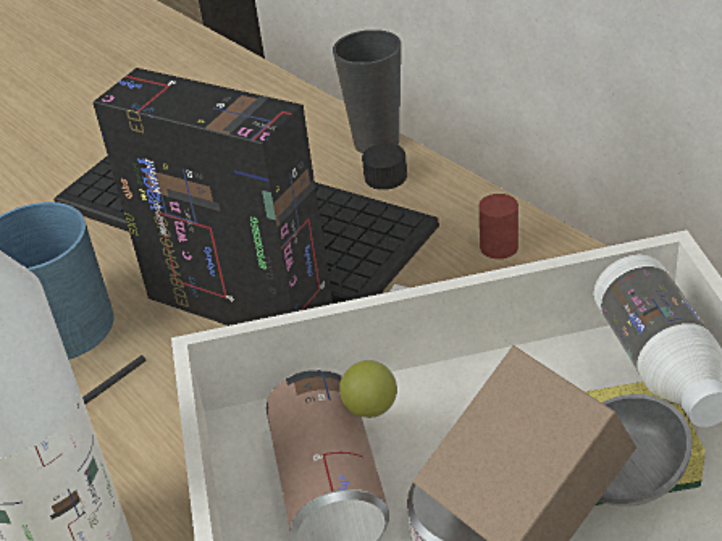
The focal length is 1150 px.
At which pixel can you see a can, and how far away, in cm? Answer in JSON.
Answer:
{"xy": [325, 467], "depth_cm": 74.5}

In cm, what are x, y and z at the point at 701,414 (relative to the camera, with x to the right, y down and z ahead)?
(22.1, 9.3, 75.3)

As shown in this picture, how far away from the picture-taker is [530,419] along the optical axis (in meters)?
0.66

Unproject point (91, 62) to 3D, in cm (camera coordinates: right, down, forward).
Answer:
(-31.9, -24.7, 134.7)

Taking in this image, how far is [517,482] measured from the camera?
64.8cm

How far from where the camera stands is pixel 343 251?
1.00 m

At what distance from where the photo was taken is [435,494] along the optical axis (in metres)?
0.66

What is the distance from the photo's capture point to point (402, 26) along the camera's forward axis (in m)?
1.64

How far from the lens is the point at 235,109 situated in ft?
2.76

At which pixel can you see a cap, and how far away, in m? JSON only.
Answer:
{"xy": [385, 167], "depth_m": 1.077}

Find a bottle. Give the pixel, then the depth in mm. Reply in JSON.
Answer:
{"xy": [664, 338], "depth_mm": 775}

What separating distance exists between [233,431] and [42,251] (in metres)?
0.26

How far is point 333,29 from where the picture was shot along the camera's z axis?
178.1cm

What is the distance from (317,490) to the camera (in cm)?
73.4
